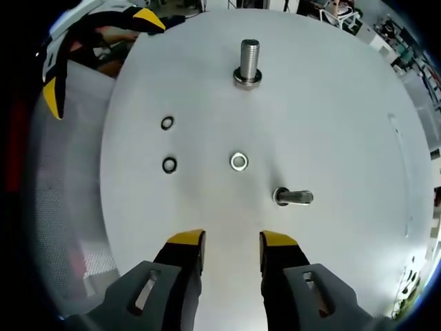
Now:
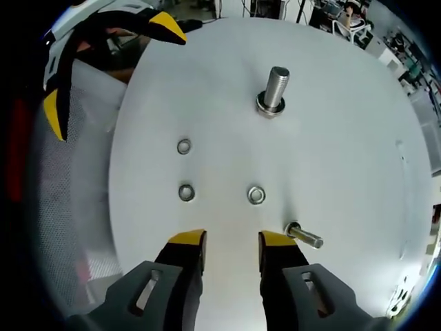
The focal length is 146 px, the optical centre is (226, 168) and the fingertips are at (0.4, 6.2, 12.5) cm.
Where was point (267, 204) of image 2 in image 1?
[251, 170]
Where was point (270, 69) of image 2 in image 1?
[241, 42]
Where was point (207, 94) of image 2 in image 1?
[188, 76]
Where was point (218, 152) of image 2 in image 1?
[199, 124]
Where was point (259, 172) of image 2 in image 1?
[240, 139]
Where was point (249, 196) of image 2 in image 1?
[232, 162]
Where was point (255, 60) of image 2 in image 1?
[234, 42]
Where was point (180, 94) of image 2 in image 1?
[164, 78]
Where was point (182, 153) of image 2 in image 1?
[166, 128]
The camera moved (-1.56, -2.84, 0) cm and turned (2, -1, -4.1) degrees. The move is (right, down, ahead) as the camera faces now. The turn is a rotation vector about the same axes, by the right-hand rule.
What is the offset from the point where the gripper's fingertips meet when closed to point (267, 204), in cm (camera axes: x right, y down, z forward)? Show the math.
Same point in image 1: (251, 170)
Lens distortion: small
Without the rotation = (251, 170) rotated by (-2, 1, 4.1) degrees = (253, 177)
Shift in y = 177 - 204 = -27 px
Pixels from centre = 177 - 168 = 9 px
Depth = (focal length · move down - pixels from centre · move ahead) / shift = (146 · (-2.84) - 9 · 0) / (-27) = (-414.64 - 0) / (-27) = -414.64 / (-27) = 15.4 cm
Right of the camera ≈ 4.5 cm
Down from the camera ≈ 4.0 cm
From the fingertips = (right, down, depth) - fingertips = (4.5, 4.0, 15.4) - (0.4, 6.2, 12.5) = (4.1, -2.2, 2.9) cm
Would the fingertips close on that exact spot? no
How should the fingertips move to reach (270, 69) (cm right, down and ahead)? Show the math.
Same point in image 1: (241, 42)
Lens distortion: too large to triangulate
Estimated depth ≈ 18.8 cm
Right of the camera ≈ 7.0 cm
Down from the camera ≈ -15.9 cm
From the fingertips = (right, down, depth) - fingertips = (7.0, -15.9, 18.8) - (0.4, 6.2, 12.5) = (6.6, -22.1, 6.3) cm
Would the fingertips close on that exact spot? no
